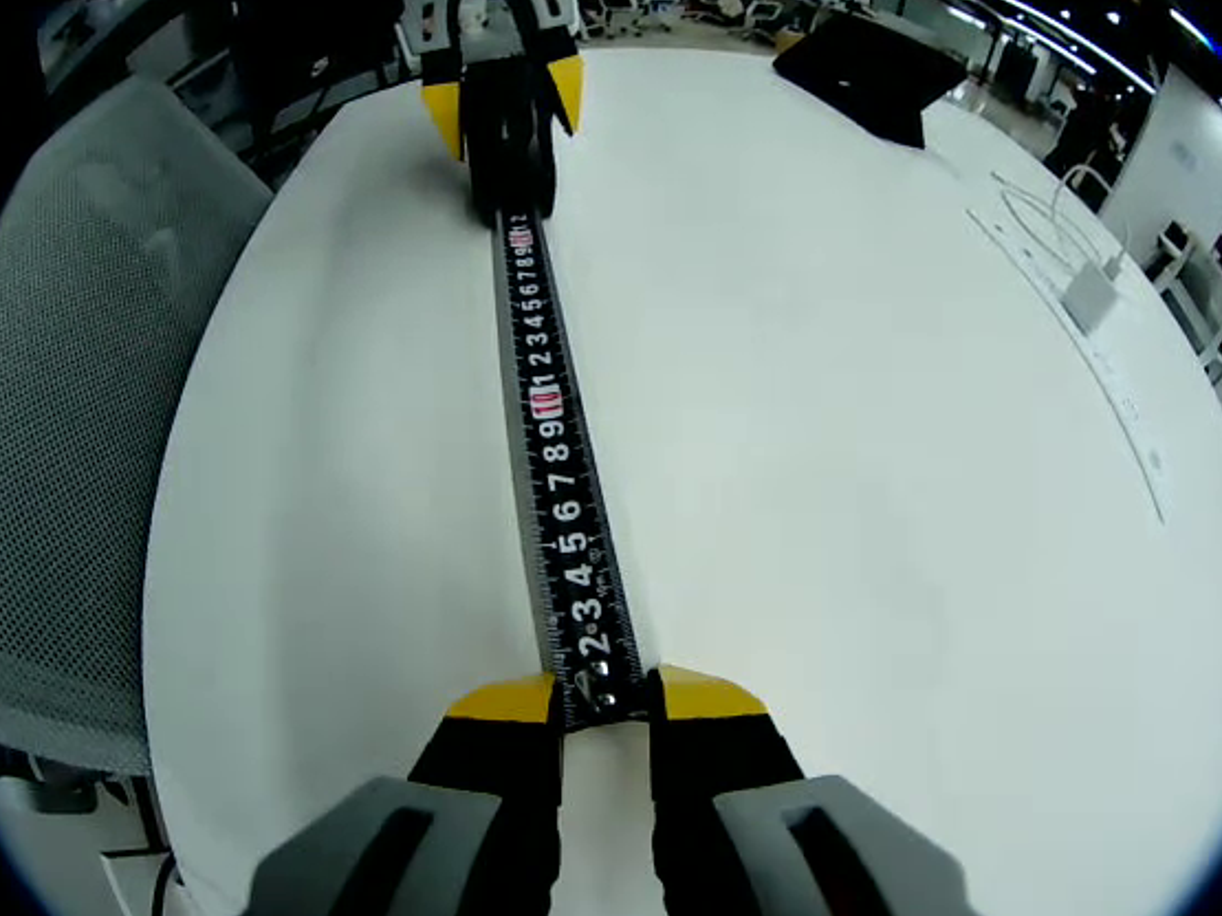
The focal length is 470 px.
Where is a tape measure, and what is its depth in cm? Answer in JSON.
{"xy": [571, 564], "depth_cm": 12.9}
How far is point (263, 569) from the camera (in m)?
0.14
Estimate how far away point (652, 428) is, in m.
0.17
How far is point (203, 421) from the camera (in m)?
0.18
